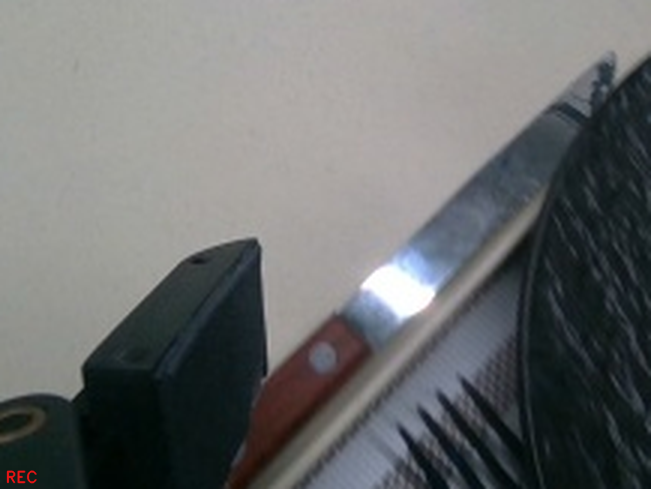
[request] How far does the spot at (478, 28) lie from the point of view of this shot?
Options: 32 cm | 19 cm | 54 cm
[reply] 19 cm
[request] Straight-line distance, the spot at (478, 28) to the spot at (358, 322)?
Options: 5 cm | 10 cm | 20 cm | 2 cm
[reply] 10 cm
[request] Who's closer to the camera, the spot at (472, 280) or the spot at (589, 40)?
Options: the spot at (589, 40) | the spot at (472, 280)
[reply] the spot at (472, 280)
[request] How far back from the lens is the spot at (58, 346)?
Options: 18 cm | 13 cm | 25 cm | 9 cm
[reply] 18 cm
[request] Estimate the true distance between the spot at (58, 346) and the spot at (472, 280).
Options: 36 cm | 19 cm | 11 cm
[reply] 11 cm
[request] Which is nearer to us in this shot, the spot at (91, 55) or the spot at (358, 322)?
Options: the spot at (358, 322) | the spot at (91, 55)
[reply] the spot at (358, 322)
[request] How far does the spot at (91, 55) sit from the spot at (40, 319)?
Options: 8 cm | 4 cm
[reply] 8 cm
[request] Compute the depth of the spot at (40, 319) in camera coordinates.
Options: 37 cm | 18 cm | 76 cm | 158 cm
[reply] 18 cm
